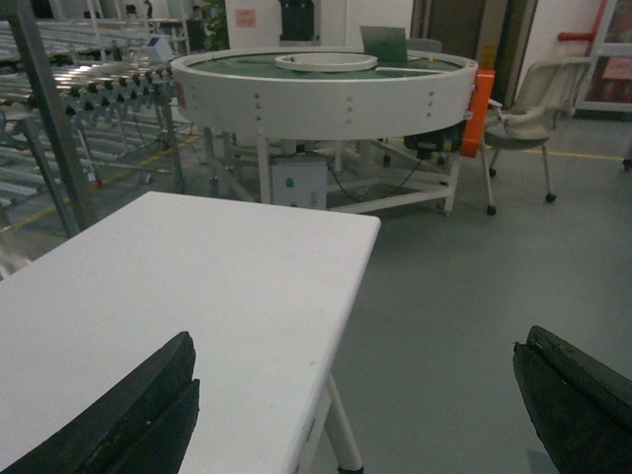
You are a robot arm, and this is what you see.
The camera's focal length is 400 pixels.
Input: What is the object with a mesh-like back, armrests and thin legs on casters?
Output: It is a light grey office chair.
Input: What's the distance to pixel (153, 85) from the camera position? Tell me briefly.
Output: Roughly 88.0 inches.
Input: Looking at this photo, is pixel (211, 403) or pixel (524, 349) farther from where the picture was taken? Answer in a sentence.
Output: My answer is pixel (211, 403).
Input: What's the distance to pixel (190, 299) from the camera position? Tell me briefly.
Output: Estimated at 20.7 inches.
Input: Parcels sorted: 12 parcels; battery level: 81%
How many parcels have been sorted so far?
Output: 12 parcels
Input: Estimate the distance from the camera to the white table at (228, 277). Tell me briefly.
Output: Roughly 22.3 inches.
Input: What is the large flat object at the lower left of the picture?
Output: A white table
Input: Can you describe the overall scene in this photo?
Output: The photo shows an indoor industrial or lab space with a grey floor. A plain white tabletop is in front, with a round machine with a green top, roller conveyors and a chair behind it. Two dark gripper fingers show at the lower edges of the view.
